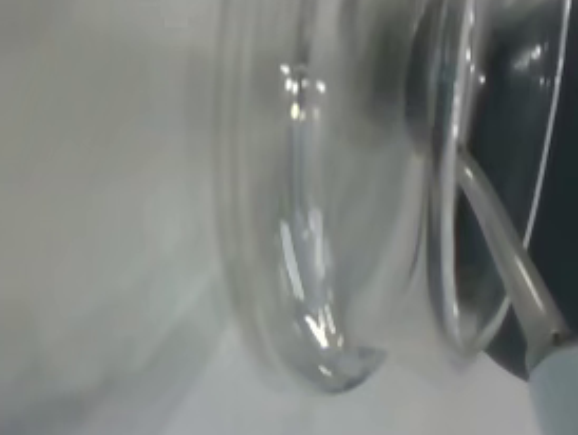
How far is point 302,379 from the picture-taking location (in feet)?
0.722

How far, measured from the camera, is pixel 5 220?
12.1cm

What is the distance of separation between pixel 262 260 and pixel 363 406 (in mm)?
70

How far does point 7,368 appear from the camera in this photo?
12.4cm

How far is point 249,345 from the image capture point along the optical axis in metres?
0.195

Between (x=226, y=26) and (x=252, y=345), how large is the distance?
50 millimetres

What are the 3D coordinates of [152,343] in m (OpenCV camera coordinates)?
(-0.017, 0.016, 0.162)

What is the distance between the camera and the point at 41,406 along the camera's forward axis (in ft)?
0.436

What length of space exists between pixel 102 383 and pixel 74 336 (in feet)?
0.034

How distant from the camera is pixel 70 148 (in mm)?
136

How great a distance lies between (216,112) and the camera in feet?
0.575

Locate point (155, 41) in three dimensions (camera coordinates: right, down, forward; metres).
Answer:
(-0.016, -0.021, 0.156)

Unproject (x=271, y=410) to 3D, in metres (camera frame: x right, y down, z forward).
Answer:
(-0.003, 0.031, 0.208)

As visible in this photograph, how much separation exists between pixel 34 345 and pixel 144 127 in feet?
0.118

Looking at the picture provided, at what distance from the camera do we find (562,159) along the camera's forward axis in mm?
271

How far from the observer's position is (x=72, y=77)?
5.32 inches
